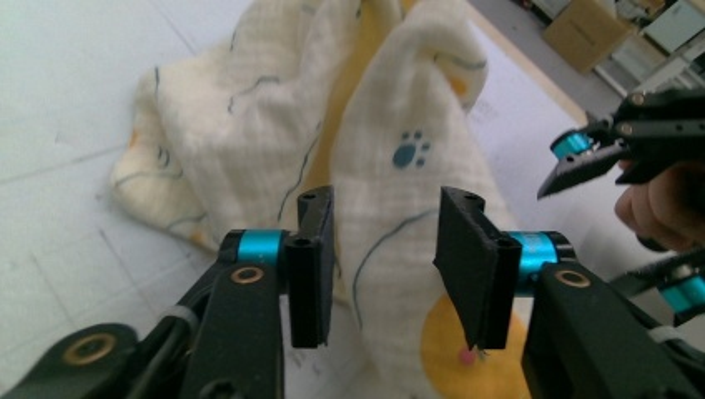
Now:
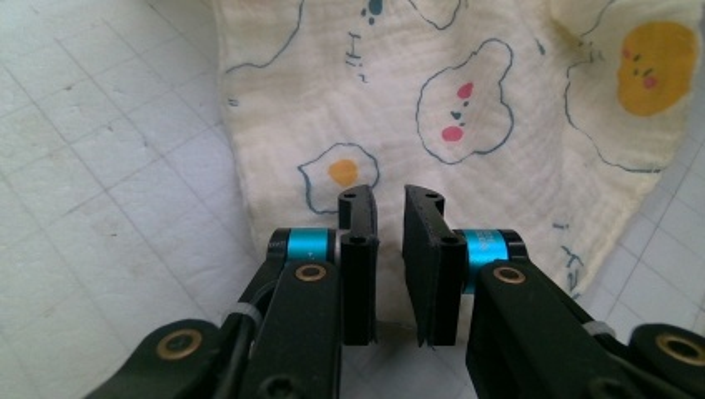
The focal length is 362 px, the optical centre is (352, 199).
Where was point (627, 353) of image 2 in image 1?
on the gripper
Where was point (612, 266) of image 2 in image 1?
out of view
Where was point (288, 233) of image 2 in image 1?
on the gripper
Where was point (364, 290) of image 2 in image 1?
on the gripper
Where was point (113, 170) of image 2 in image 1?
out of view
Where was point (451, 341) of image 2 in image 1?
on the gripper
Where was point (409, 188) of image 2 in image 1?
on the gripper
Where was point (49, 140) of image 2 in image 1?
out of view
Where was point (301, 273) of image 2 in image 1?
on the gripper
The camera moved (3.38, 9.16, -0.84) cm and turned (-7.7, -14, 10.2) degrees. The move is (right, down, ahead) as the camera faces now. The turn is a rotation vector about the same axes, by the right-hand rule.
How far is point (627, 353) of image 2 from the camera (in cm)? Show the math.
Same point in image 1: it moves with the camera, so can't triangulate
Depth ~ 5.5 cm
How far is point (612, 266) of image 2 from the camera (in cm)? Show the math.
Same point in image 1: out of view, so can't triangulate
Depth ~ 13.1 cm
